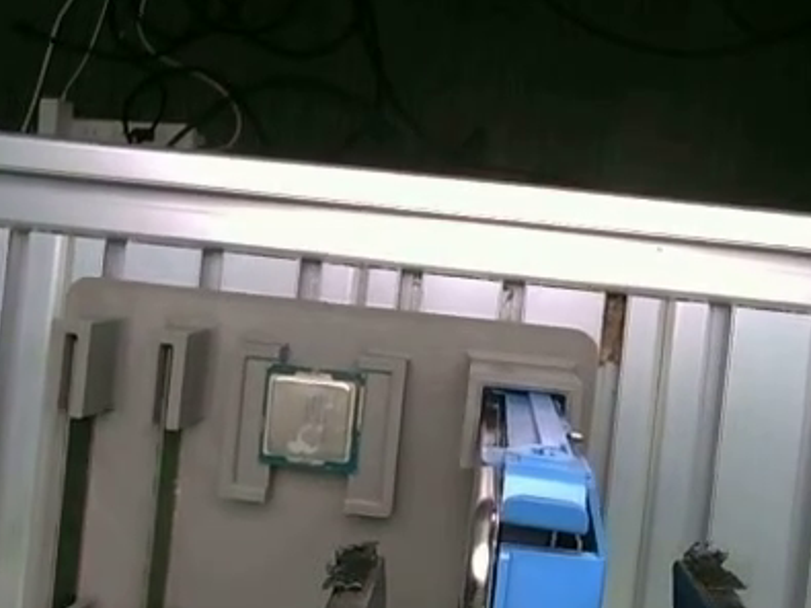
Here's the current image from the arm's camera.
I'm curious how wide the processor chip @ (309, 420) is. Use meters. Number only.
0.036
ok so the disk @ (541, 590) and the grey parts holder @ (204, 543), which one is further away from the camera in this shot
grey parts holder
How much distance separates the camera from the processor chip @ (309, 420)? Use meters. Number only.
0.299
